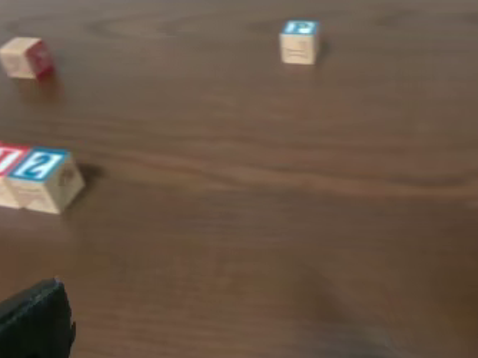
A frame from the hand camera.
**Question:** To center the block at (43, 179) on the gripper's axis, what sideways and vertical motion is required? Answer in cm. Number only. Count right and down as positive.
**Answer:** -15.5, 6.9

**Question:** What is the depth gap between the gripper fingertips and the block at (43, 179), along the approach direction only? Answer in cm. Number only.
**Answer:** 18.1

